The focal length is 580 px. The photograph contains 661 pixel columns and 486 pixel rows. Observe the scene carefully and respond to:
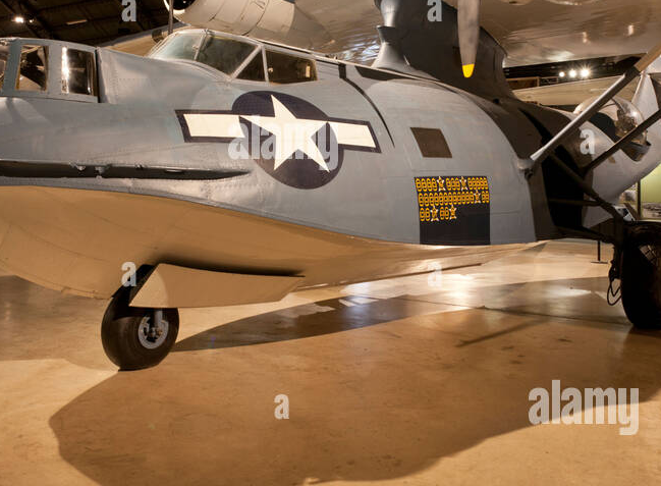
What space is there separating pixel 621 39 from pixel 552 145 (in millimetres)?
4133

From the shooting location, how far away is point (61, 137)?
2717 mm

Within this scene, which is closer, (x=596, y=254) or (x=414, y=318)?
(x=414, y=318)

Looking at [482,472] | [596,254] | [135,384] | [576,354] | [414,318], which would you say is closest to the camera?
[482,472]

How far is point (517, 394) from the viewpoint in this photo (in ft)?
14.2

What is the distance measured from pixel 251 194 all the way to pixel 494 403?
2248 mm

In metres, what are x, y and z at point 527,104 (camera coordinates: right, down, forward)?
(2.18, -1.58, 6.59)

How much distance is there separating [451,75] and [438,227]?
253 centimetres

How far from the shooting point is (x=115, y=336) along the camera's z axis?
4.25 m

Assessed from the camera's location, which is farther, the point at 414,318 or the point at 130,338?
the point at 414,318

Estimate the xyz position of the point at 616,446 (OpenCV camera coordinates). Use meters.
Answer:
(1.59, 1.13, 3.53)

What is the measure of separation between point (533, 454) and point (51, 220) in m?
2.85

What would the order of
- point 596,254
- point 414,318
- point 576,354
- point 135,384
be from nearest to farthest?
point 135,384 < point 576,354 < point 414,318 < point 596,254

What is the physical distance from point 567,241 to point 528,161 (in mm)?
15405

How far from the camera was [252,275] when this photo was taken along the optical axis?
3.69 metres

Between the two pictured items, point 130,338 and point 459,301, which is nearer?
point 130,338

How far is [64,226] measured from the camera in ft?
9.52

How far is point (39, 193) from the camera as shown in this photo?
106 inches

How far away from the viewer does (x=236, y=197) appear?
3.15 meters

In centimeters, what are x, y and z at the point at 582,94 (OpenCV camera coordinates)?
(481, -291, 1140)

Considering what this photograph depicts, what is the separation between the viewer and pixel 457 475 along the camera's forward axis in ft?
10.1

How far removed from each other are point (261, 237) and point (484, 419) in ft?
6.01

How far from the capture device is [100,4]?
2439cm
